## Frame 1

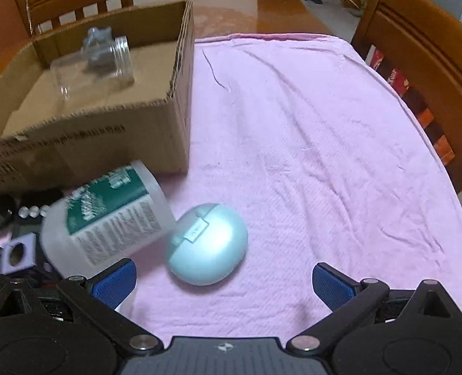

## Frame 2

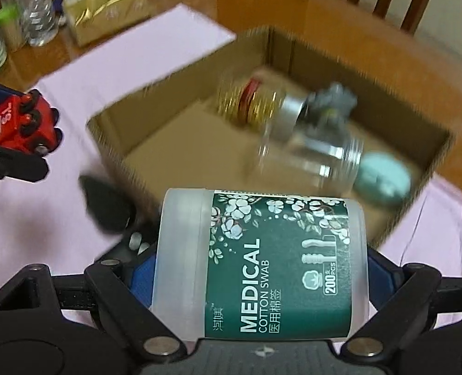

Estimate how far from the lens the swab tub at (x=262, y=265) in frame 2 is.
About 11.4 cm
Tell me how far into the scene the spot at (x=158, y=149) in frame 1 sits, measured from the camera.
About 19.4 cm
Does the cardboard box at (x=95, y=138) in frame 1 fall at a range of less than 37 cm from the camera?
Yes
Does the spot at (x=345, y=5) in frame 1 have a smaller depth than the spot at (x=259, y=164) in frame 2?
No
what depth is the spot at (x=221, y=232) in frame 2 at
About 11.9 cm
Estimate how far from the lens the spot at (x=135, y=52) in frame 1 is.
About 33.3 cm
